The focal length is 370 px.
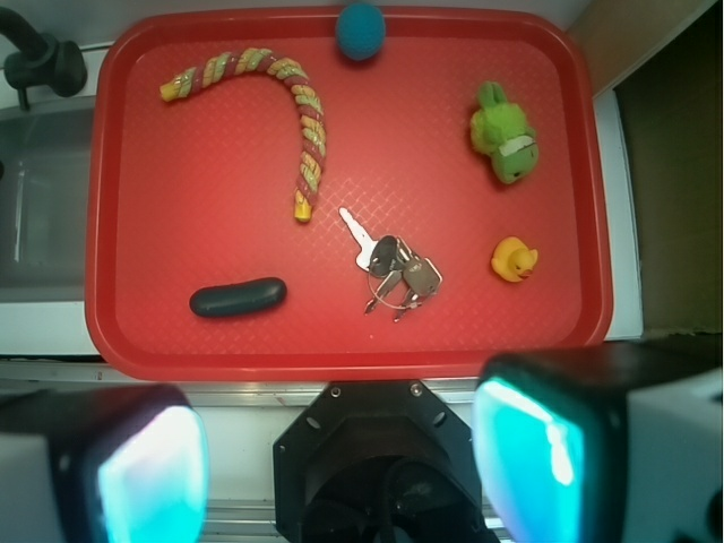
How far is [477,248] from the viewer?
289 mm

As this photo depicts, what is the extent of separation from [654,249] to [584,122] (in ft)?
0.384

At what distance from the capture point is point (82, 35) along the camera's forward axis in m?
0.293

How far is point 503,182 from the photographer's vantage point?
27.9 cm

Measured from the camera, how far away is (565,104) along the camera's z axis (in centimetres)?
30.1

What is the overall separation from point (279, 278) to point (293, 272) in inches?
0.45

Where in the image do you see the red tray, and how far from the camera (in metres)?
[341, 352], 0.279 metres

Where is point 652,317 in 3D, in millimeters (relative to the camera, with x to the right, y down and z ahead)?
(250, 33, 284)

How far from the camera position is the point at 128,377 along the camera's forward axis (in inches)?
10.84

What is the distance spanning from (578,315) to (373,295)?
16.4 centimetres

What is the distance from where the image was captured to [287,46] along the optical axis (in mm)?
300

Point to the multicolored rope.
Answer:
(311, 123)

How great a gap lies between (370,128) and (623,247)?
23.1 cm

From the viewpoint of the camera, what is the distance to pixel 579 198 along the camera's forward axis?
29.2 cm

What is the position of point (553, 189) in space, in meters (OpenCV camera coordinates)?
(0.170, -0.071, 0.295)

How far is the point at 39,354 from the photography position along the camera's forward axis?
0.901 ft
